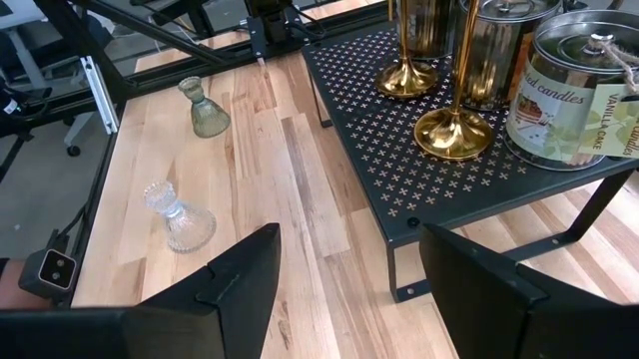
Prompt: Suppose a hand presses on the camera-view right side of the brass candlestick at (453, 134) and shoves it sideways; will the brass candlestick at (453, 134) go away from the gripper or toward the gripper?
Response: Toward the gripper.

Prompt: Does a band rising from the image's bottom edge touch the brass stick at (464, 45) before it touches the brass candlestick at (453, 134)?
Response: No.

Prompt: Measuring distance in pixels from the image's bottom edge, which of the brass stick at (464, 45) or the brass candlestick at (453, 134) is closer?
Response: The brass candlestick.

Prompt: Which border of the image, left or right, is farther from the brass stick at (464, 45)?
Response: Left.

